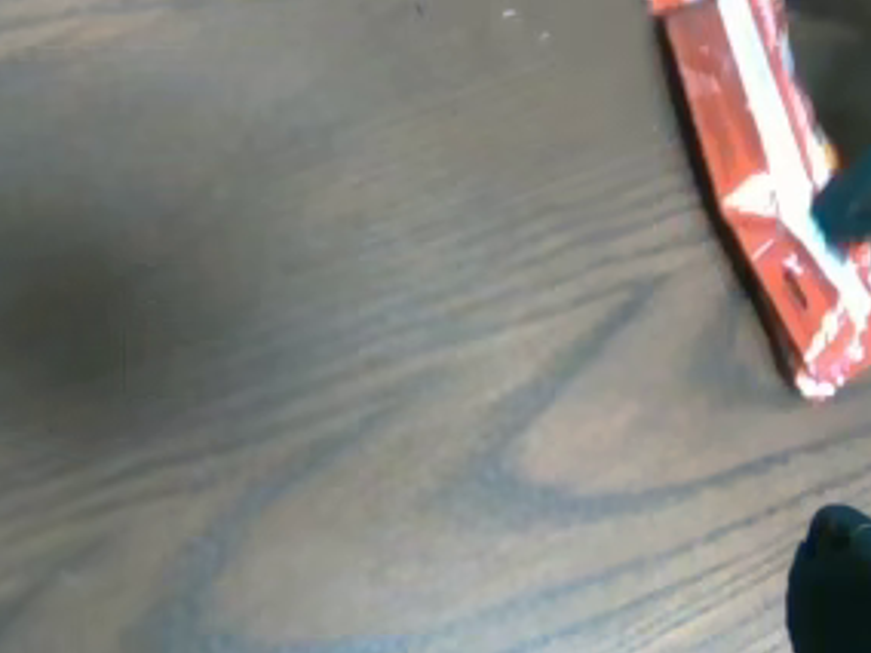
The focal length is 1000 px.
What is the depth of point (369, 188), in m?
0.378
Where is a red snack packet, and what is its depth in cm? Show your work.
Pixel: (832, 311)
Opposite edges: (715, 201), (832, 156)
Apparent size = √((832 − 715)² + (201 − 156)²) = 125 px
Real size ≈ 4.7 cm
Distance = focal length × real size ÷ apparent size = 1000 × 4.7 ÷ 125 = 37.6 cm
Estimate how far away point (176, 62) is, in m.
0.393
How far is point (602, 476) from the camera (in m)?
0.341
